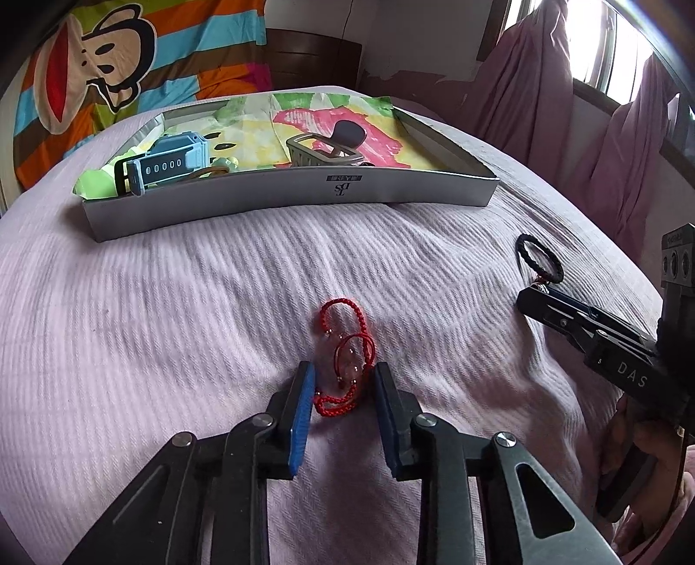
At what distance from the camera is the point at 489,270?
16.1cm

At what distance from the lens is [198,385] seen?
9.1 centimetres

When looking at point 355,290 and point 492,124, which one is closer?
point 355,290

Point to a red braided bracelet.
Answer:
(346,360)

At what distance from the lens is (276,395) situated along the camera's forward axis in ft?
0.299

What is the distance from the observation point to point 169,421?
7.8cm

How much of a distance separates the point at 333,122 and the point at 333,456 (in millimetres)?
361

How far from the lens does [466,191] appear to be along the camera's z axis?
20.0 centimetres

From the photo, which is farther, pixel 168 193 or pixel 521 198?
pixel 521 198

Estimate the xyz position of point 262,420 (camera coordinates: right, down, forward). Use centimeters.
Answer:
(-2.5, 3.6, 7.4)

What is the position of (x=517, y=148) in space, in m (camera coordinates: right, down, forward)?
(0.633, -0.559, 0.699)

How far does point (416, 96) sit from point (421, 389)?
1.459m

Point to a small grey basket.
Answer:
(323, 150)

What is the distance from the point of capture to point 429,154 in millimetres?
285

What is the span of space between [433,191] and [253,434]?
201 mm

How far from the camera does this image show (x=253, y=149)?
22.5 cm

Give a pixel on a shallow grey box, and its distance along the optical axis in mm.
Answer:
[287,191], 154 mm

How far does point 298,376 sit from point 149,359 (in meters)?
0.064

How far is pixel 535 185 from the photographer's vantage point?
0.891 ft

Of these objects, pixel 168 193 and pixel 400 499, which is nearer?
pixel 400 499

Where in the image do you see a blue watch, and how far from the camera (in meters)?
(165,164), 0.126 meters
